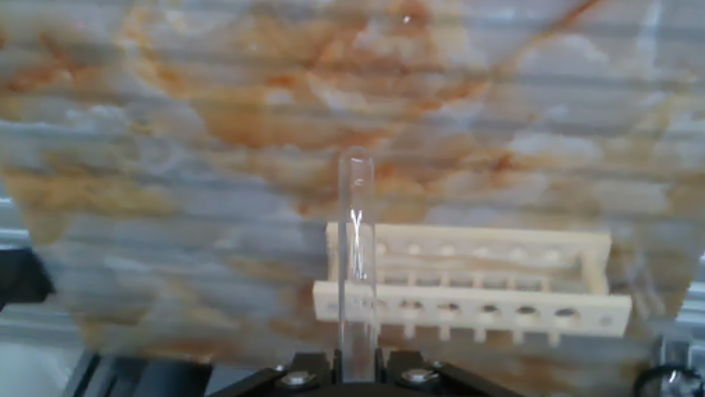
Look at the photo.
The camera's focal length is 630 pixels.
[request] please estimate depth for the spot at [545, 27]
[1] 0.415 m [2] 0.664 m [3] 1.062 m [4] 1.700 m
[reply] [1]
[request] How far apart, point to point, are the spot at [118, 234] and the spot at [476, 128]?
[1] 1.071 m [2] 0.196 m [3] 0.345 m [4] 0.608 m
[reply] [3]
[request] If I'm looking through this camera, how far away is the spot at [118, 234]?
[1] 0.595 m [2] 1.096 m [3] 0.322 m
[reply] [1]
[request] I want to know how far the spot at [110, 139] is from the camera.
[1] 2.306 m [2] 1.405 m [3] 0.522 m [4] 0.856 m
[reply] [3]
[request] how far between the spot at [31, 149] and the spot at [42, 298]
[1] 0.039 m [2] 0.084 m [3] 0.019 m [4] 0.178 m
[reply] [4]
